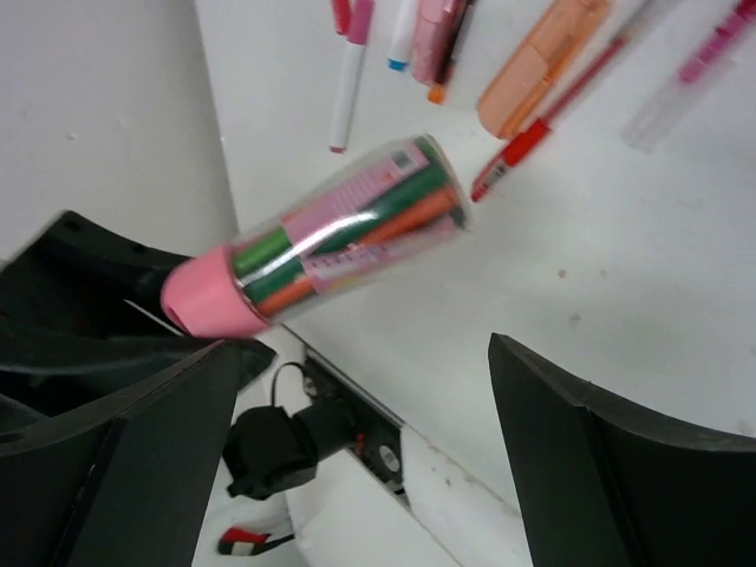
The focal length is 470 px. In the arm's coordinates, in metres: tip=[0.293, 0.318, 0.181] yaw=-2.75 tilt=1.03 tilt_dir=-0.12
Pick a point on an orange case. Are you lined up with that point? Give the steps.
Orange case: at (571, 23)
Going straight down, the gripper lands at: (626, 248)
Gap right in the image ≈ -0.036 m
Gap up in the image ≈ 0.098 m
Image right, in the arm's axes = (cos(yaw), sin(yaw)) = (cos(-2.75), sin(-2.75)) = (-0.924, -0.382)
Image up, in the arm's axes = (-sin(yaw), cos(yaw)) = (0.382, -0.924)
Move = gap right * image right + gap up * image up = -0.036 * (-0.924, -0.382) + 0.098 * (0.382, -0.924) = (0.071, -0.077) m
Target = tip + move = (0.293, 0.318) + (0.071, -0.077) = (0.364, 0.241) m
Length of the move = sqrt(0.071^2 + (-0.077)^2) = 0.105 m
Lined up (within 0.02 m)? 0.105 >= 0.02, so no
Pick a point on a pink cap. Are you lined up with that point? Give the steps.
Pink cap: at (201, 298)
Going straight down, the gripper lands at: (626, 248)
Gap right in the image ≈ -0.070 m
Gap up in the image ≈ -0.001 m
Image right, in the arm's axes = (cos(yaw), sin(yaw)) = (cos(-2.75), sin(-2.75)) = (-0.924, -0.382)
Image up, in the arm's axes = (-sin(yaw), cos(yaw)) = (0.382, -0.924)
Move = gap right * image right + gap up * image up = -0.070 * (-0.924, -0.382) + (-0.001) * (0.382, -0.924) = (0.064, 0.028) m
Target = tip + move = (0.293, 0.318) + (0.064, 0.028) = (0.357, 0.346) m
Length of the move = sqrt(0.064^2 + 0.028^2) = 0.070 m
Lined up (within 0.02 m)? 0.070 >= 0.02, so no
